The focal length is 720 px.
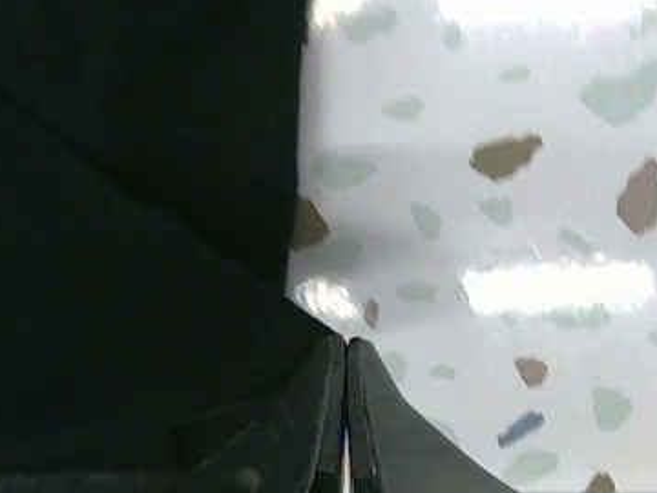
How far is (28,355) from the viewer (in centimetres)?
17.6

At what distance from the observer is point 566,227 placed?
0.20 metres

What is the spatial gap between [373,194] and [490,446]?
88mm

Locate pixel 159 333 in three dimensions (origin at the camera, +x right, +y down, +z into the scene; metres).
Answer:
(-0.041, 0.021, 0.175)

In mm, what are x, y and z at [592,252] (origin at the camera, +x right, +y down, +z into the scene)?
(75, 2, 203)

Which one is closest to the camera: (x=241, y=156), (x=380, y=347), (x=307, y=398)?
(x=307, y=398)

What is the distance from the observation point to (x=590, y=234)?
201 mm

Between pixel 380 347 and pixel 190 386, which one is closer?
pixel 190 386

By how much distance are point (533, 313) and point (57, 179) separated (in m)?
0.13

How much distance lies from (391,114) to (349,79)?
0.01 m

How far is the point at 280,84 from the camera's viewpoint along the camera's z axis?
0.19m

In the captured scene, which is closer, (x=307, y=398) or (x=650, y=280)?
(x=307, y=398)

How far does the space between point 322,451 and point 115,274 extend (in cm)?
9.8

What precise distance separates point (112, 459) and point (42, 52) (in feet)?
0.33

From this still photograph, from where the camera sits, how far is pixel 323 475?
83 millimetres

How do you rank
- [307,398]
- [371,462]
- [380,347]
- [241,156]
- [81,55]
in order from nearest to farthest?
1. [371,462]
2. [307,398]
3. [81,55]
4. [241,156]
5. [380,347]

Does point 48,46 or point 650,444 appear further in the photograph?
point 650,444

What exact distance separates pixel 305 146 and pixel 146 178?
48mm

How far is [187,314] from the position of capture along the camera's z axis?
0.17 meters

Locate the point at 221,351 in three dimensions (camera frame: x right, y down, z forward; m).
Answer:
(-0.026, 0.026, 0.176)

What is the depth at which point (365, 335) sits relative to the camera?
0.703 feet

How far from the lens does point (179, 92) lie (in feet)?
0.57

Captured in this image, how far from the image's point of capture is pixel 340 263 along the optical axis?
20.8 cm
